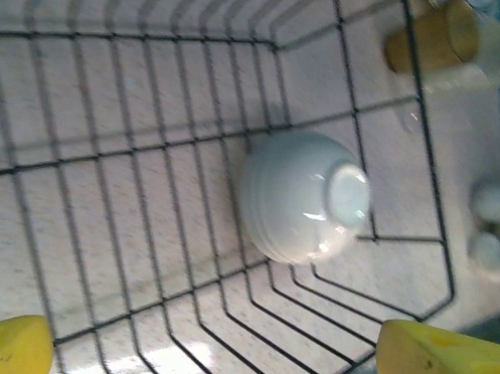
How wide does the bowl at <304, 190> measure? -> 3.9 in
